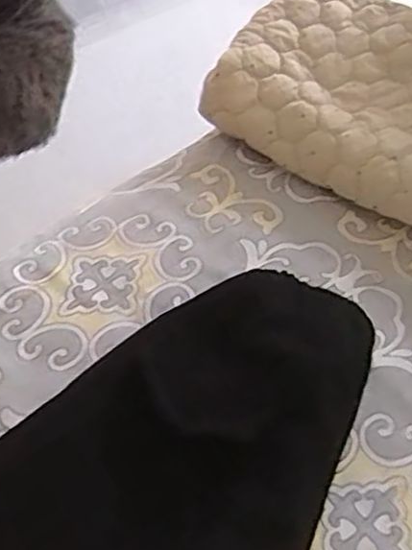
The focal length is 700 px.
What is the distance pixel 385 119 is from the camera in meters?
0.705

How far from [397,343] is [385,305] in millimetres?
40

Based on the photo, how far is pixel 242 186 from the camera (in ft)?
2.308

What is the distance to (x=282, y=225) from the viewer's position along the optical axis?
0.673 meters

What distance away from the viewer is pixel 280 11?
0.745m

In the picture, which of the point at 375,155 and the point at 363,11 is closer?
the point at 375,155

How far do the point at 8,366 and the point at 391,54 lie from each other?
0.518 metres

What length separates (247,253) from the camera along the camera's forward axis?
64.6 centimetres

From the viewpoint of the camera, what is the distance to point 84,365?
1.852 ft

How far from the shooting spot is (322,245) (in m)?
0.659

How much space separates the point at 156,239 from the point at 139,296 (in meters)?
0.067

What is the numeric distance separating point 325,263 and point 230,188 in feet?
0.410

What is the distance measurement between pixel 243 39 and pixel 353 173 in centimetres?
19.4

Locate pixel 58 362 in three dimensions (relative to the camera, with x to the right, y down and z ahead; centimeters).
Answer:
(-11.6, 6.7, 56.5)

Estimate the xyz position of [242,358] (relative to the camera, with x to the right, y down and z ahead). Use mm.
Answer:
(25, 56, 492)

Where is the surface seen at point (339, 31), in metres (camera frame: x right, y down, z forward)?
(0.148, -0.271, 0.750)

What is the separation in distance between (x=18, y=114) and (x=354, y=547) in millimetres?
380

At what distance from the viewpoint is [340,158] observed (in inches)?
26.58

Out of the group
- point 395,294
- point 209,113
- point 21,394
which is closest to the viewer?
point 21,394

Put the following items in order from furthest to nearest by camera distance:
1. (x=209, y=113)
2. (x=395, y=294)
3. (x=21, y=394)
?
(x=209, y=113)
(x=395, y=294)
(x=21, y=394)

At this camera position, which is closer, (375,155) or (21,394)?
(21,394)

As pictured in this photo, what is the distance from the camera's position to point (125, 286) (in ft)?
1.997
